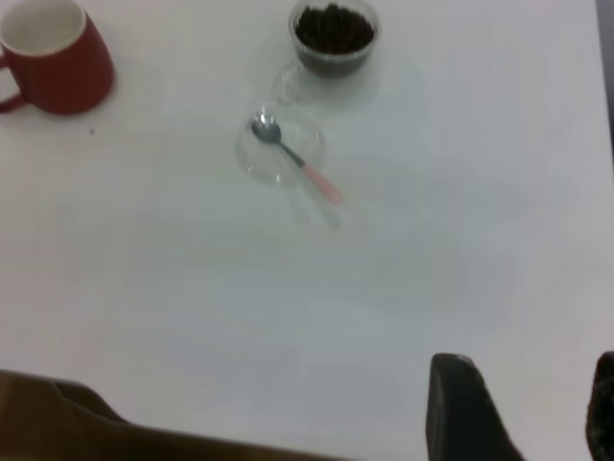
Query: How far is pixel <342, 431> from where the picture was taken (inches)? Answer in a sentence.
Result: The camera sees pixel <342, 431> at a depth of 18.0 inches.
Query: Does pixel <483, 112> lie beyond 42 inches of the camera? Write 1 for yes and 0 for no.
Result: 0
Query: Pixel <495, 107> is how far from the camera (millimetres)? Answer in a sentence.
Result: From the lens, pixel <495, 107> is about 599 millimetres away.
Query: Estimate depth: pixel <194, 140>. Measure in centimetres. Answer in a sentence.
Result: Pixel <194, 140> is at a depth of 56.4 centimetres.
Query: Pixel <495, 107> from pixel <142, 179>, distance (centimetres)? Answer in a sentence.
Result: A string stretched from pixel <495, 107> to pixel <142, 179> would measure 35.8 centimetres.
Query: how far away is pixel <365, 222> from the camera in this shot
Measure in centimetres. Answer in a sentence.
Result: The distance between the lens and pixel <365, 222> is 53.7 centimetres.
